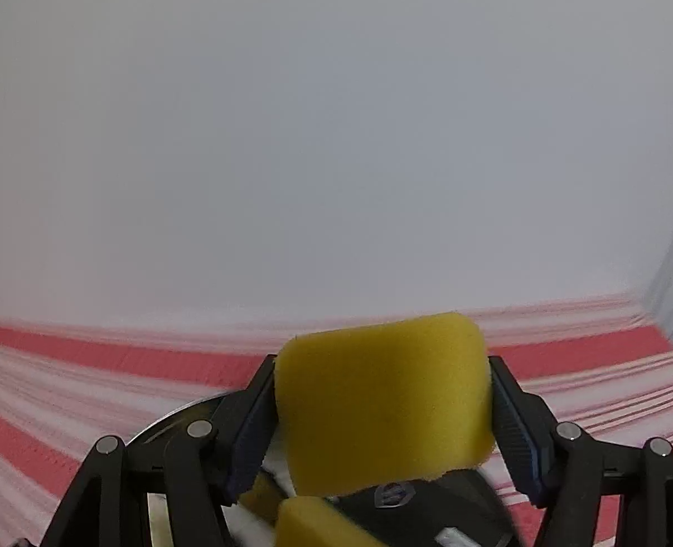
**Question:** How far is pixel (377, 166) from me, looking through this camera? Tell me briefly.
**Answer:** Somewhere near 28.2 centimeters.

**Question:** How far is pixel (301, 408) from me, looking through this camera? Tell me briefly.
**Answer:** Somewhere near 10.0 centimeters.

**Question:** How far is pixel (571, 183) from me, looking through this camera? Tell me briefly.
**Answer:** Somewhere near 26.9 centimeters.

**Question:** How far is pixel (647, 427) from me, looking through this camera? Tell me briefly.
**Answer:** Somewhere near 19.2 centimeters.

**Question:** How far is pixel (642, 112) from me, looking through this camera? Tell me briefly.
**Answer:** Somewhere near 21.3 centimeters.

